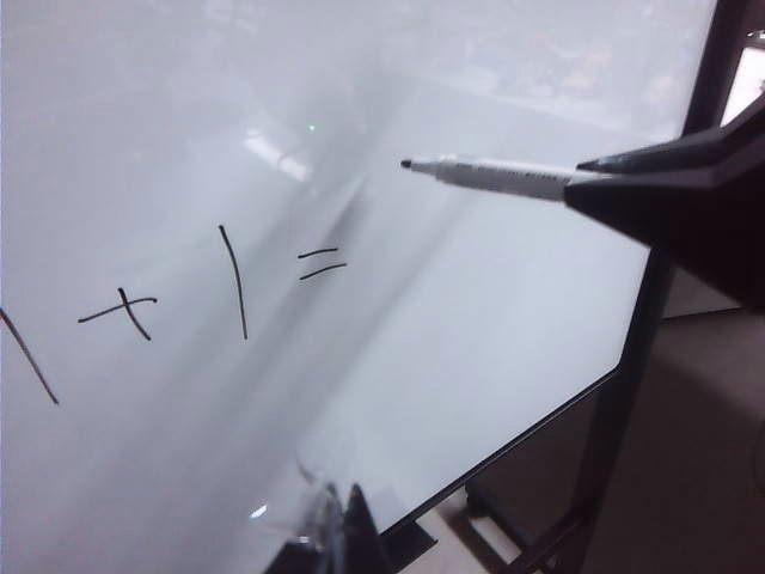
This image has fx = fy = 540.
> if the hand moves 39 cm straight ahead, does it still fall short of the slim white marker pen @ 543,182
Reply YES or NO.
NO
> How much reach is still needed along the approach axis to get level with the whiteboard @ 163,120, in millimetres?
It's 167 mm.
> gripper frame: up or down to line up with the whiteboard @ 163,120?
Move up.
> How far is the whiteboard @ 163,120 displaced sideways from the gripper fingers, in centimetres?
Close to 9 cm to the left.
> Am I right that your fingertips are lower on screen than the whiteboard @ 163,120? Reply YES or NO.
YES.
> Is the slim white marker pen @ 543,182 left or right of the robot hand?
Right, judging by the image.
